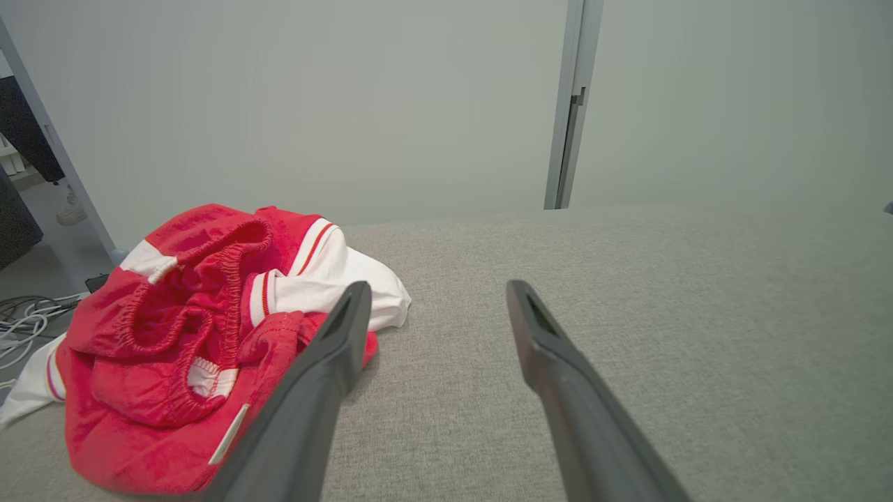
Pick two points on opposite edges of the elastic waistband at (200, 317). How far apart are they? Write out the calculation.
Real size ≈ 7.0 cm
Endpoints: (130, 300), (241, 328)
Apparent size = √((241 - 130)² + (328 - 300)²) = 114 px
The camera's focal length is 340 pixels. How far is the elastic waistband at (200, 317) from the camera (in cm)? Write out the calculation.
Distance from the camera = focal length × real size / apparent size = 340 × 7.0 / 114 = 20.9 cm
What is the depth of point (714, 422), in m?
0.201
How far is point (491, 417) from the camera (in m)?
0.210
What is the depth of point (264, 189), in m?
0.711
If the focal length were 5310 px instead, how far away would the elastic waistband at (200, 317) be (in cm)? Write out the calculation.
Distance from the camera = focal length × real size / apparent size = 5310 × 7.0 / 114 = 326.1 cm
